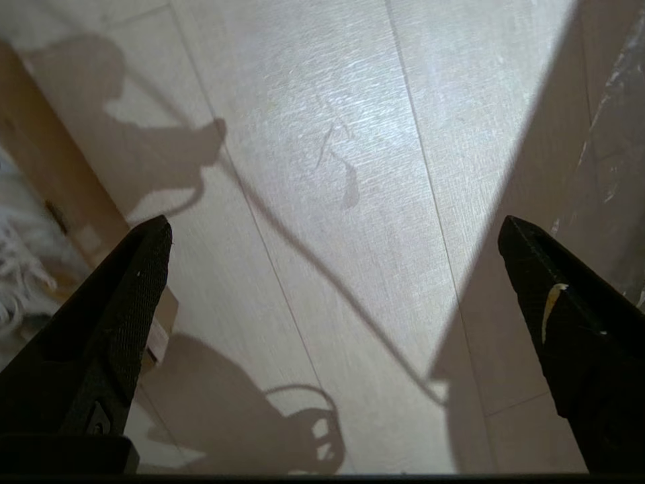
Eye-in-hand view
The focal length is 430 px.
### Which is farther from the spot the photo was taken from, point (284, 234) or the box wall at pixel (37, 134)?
point (284, 234)

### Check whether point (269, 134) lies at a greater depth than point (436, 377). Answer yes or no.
no

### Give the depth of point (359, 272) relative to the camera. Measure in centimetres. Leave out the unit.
51.7

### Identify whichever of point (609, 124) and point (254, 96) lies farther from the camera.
point (609, 124)

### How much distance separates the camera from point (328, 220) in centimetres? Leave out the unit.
49.1

